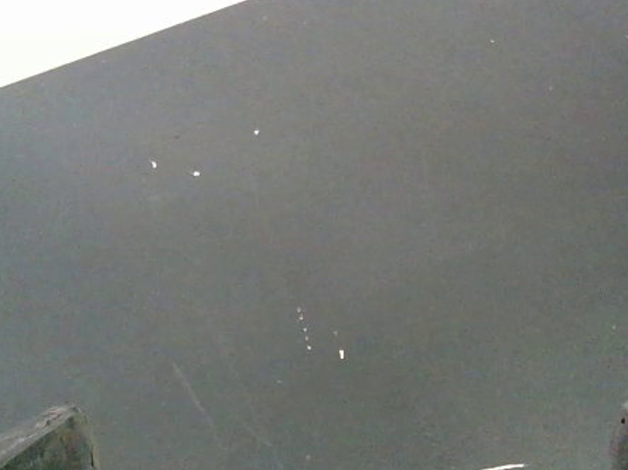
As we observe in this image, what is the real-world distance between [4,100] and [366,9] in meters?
0.354

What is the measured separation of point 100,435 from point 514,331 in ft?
0.825

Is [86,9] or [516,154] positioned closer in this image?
[516,154]

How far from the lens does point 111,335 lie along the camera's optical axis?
371 millimetres

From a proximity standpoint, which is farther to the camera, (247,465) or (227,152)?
(227,152)

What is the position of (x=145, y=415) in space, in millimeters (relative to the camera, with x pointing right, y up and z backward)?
(-100, -108, -333)

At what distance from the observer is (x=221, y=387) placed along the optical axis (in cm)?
33.3

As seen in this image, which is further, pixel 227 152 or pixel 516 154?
pixel 227 152

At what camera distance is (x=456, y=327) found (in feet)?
1.059

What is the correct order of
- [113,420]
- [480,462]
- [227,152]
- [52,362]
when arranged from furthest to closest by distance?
[227,152]
[52,362]
[113,420]
[480,462]

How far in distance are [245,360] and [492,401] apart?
14.6cm

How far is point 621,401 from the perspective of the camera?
27.9cm

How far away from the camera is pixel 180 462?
12.33 inches

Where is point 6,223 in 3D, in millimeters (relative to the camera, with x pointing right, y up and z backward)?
(-242, 9, -452)

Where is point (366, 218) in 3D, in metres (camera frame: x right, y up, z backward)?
(0.037, 0.011, -0.380)

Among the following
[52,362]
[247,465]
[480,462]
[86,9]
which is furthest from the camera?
[86,9]

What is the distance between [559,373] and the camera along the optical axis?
0.294 m

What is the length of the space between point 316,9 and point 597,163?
0.990 feet

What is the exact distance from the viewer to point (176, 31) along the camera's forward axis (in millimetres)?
555

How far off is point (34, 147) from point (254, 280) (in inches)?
10.33

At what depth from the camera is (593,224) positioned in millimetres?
342

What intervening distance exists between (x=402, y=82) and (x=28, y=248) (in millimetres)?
317

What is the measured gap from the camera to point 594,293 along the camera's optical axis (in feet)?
1.037
